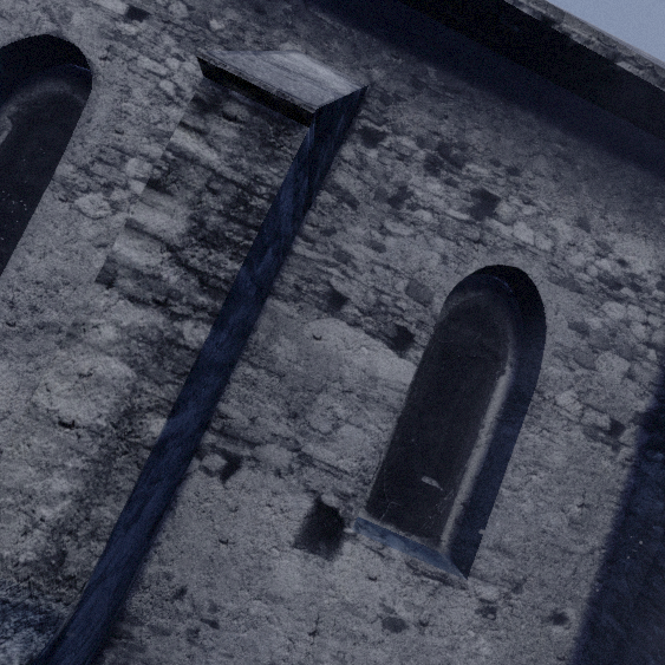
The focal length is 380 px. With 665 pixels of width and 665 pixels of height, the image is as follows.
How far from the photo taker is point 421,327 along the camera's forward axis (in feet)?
10.8

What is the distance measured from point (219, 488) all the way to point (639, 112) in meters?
5.03

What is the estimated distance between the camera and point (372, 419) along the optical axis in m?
3.19

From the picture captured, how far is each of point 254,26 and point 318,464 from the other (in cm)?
387

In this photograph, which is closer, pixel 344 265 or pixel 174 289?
pixel 174 289

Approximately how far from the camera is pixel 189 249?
6.60 ft

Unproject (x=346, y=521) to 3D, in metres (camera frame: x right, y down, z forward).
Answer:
(0.12, 1.56, 3.11)

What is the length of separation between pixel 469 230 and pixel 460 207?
233 millimetres

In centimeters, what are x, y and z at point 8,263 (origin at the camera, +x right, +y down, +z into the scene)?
(-255, -54, 310)

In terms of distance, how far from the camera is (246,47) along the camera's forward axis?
3.38m

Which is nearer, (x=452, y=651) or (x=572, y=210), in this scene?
(x=452, y=651)

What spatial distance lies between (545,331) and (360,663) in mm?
3198

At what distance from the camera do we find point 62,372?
6.22 feet

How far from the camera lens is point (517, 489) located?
3232 millimetres

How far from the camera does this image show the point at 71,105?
3553 mm

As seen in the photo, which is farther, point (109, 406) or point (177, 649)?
point (177, 649)

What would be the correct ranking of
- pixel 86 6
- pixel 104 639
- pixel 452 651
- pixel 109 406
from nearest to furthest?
pixel 109 406 → pixel 104 639 → pixel 452 651 → pixel 86 6

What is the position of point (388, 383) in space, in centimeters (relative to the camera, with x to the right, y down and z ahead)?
(48, 44, 323)

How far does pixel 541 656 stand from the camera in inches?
123

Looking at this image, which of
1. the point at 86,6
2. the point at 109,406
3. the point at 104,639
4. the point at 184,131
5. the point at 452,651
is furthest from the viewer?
the point at 86,6

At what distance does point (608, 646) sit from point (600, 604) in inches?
11.5

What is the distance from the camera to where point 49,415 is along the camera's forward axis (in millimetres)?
1869

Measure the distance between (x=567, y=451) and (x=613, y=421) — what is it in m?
0.53
